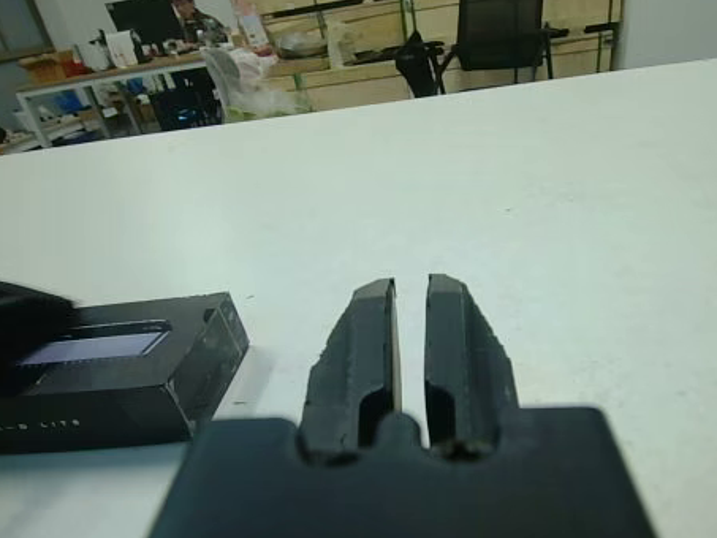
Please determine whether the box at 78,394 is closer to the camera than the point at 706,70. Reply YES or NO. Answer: YES.
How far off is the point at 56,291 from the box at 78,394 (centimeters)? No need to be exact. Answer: Roughly 17 centimeters in a straight line.
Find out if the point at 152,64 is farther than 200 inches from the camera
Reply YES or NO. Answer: NO.
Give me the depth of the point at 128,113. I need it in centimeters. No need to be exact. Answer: 423 centimeters, roughly.
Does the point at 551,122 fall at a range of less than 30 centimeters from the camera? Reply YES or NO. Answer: NO.
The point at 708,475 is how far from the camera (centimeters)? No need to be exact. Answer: It's roughly 11 centimeters from the lens.
